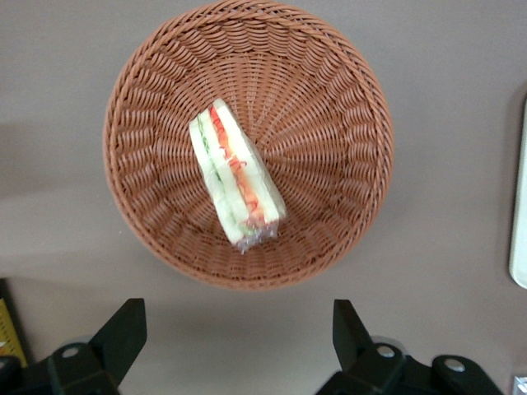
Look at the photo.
What's the range from the camera to the basket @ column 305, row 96? Reply in plain English.

0.343 meters.

Is it a move to the right to line the TCP up with the basket? Return a boolean.

True

Point the gripper at the basket: going by the camera picture, up or down? Reply in plain English.

Shift up, then it points at the basket.

